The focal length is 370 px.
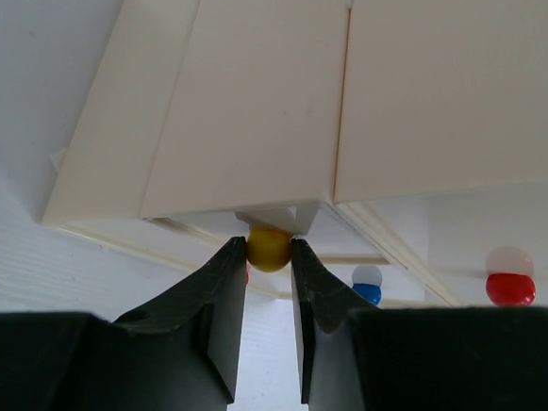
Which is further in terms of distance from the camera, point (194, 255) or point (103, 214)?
point (194, 255)

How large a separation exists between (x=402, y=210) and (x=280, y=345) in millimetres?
292

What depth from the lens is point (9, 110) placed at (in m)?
0.181

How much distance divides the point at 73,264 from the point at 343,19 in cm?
18.0

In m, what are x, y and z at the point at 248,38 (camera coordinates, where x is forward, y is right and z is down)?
(0.143, -0.010, -0.065)

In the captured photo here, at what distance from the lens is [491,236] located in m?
0.111

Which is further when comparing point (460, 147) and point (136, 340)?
point (460, 147)

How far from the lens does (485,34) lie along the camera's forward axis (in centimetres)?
9.0

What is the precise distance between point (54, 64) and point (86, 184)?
0.078 m

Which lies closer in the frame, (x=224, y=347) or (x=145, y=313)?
(x=145, y=313)

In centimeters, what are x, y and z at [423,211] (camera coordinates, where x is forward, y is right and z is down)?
(9.8, 4.0, 0.2)

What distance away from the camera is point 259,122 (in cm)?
12.2

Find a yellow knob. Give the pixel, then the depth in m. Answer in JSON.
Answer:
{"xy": [270, 248], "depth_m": 0.142}

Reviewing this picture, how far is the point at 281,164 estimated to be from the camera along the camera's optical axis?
0.110m

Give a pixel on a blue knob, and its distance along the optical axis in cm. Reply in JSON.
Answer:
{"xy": [367, 286], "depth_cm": 22.9}

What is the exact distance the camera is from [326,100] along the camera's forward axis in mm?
110

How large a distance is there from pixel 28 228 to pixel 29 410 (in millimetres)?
183

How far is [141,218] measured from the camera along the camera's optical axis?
0.461 ft

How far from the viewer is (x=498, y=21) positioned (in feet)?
0.292

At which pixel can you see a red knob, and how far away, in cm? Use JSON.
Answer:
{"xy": [511, 286], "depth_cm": 15.6}
